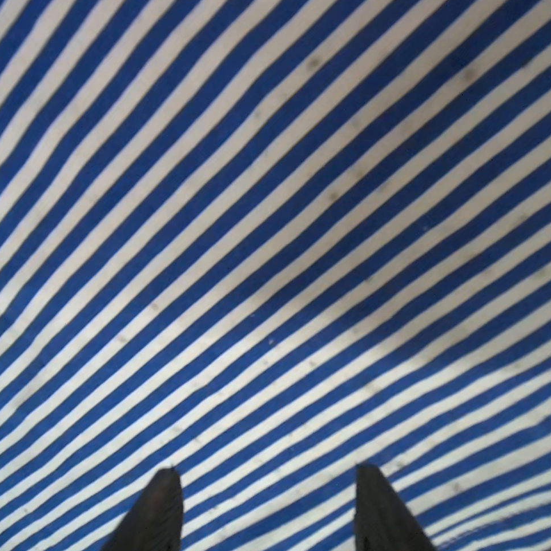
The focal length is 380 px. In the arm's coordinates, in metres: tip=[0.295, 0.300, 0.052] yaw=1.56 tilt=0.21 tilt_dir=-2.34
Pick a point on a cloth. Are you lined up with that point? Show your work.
Cloth: pixel (251, 208)
Going straight down, the gripper lands at: (288, 388)
Error right in the image ~ -0.013 m
Error up in the image ~ 0.059 m
Image right, in the arm's axes = (cos(yaw), sin(yaw)) = (cos(1.56), sin(1.56)) = (0.011, 1.000)
Image up, in the arm's axes = (-sin(yaw), cos(yaw)) = (-1.000, 0.011)
Move = error right * image right + error up * image up = -0.013 * (0.011, 1.000) + 0.059 * (-1.000, 0.011) = (-0.059, -0.012) m
New position = tip + move = (0.295, 0.300) + (-0.059, -0.012) = (0.236, 0.288) m
Length of the move = sqrt((-0.059)**2 + (-0.012)**2) = 0.060 m
Lined up (within 0.02 m)? 0.060 >= 0.02, so no
